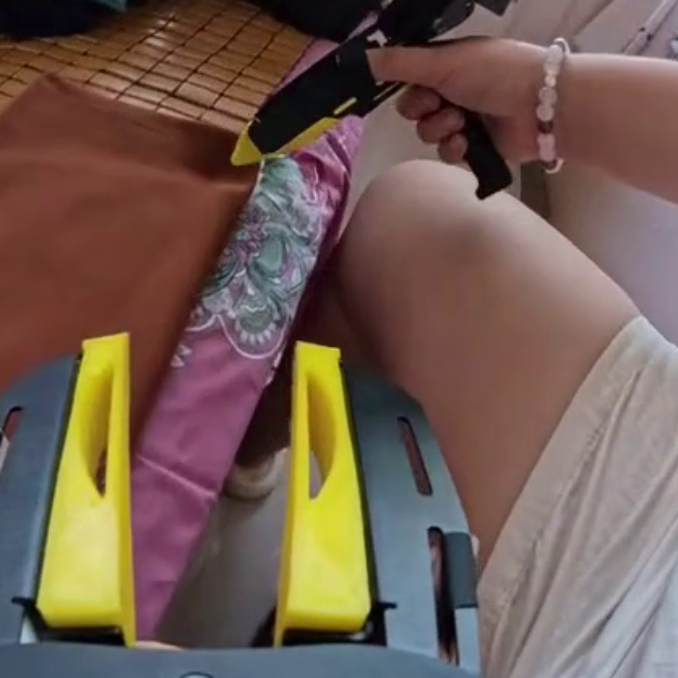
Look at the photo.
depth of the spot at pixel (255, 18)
Close to 49.0 centimeters.
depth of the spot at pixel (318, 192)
Close to 39.9 centimeters.
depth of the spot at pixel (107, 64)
Close to 37.1 centimeters.
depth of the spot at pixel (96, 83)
Close to 35.2 centimeters.
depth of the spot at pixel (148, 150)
Close to 32.1 centimeters.
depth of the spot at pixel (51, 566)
Close to 5.6 centimeters.
